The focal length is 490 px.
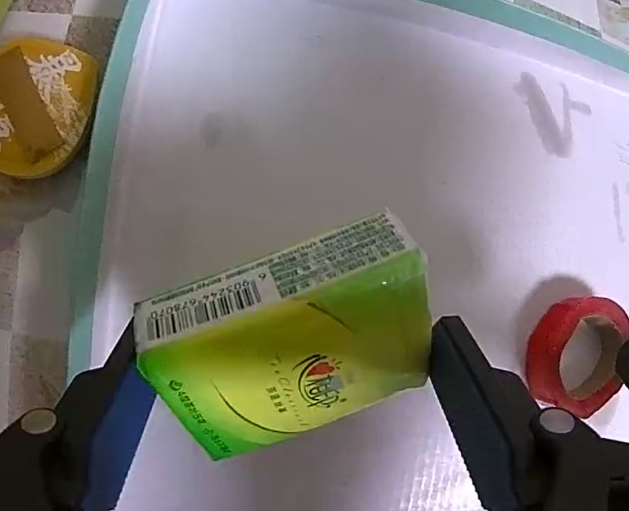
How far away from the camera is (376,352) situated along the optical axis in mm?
106

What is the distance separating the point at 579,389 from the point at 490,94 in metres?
0.141

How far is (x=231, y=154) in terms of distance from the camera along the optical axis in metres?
0.169

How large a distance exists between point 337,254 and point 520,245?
124 mm

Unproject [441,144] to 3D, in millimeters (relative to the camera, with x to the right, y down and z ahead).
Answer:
(52, -44, 190)

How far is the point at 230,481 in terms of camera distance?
0.163 metres

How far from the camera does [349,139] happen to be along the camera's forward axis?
181 mm

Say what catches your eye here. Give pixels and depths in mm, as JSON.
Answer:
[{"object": "roll", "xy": [576, 357], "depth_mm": 203}, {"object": "yellow round pack", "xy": [32, 109], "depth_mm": 139}, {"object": "green tissue pack", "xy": [296, 353], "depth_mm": 102}]

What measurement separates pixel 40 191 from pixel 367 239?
0.120 meters

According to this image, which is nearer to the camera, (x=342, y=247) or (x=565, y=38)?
(x=342, y=247)

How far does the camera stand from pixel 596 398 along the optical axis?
18.7 cm

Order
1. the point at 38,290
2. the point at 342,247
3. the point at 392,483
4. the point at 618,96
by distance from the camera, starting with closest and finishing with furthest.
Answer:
the point at 342,247, the point at 38,290, the point at 392,483, the point at 618,96

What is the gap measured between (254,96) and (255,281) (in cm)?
9.3

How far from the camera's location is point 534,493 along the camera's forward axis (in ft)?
0.219

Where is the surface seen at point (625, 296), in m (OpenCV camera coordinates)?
(0.158, 0.025, 0.214)

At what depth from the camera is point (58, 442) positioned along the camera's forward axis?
7.2cm

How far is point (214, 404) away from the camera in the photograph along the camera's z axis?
0.341 ft

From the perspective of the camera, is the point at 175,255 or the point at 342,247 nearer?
the point at 342,247
